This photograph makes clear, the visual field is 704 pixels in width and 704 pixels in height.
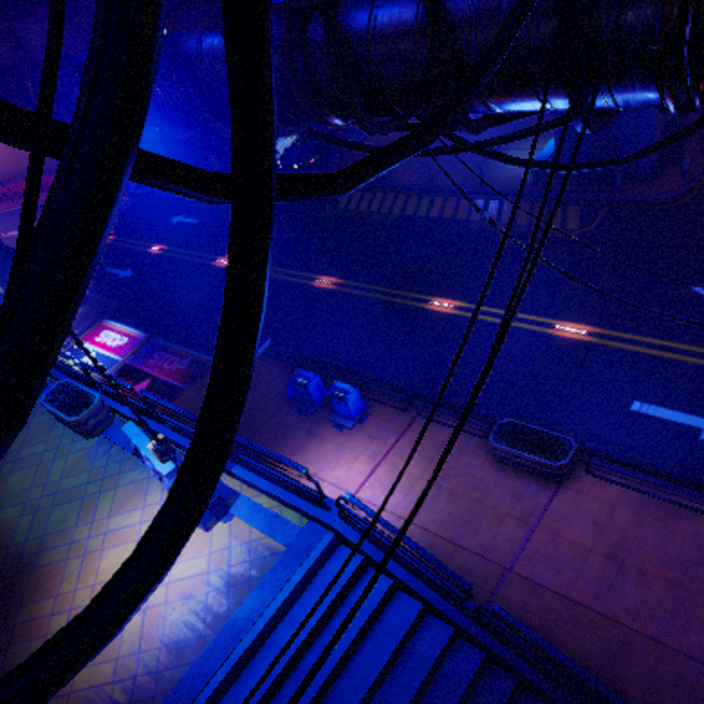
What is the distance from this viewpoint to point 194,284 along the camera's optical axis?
1198 inches

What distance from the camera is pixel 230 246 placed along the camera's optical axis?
2.65 metres

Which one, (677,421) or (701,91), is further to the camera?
(677,421)

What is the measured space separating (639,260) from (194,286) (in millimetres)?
20507

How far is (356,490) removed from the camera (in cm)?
1694

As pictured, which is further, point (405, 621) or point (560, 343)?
point (560, 343)

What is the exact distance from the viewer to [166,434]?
554 inches

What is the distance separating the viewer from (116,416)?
15.9m

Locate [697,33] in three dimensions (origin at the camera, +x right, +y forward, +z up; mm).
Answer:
(3022, 5487, 2743)

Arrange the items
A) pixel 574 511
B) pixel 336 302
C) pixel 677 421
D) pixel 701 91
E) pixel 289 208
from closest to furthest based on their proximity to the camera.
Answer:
pixel 701 91, pixel 574 511, pixel 677 421, pixel 336 302, pixel 289 208

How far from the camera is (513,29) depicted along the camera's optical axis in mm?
4165

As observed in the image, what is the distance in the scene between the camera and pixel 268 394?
2156 centimetres

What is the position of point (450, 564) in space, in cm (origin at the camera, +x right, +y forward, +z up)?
(250, 1428, -547)

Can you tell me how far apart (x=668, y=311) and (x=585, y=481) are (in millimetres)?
7426

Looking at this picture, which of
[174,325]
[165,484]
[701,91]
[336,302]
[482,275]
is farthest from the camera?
[174,325]

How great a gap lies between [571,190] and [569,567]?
17798 mm

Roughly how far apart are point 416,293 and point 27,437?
15.0 m

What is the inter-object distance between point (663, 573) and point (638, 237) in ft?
45.8

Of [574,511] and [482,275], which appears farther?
[482,275]

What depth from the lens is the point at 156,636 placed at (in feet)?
33.5

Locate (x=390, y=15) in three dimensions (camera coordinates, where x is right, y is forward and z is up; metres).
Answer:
(0.45, 7.48, 3.98)

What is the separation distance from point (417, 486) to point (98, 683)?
952 centimetres

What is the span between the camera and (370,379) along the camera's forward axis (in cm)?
1887
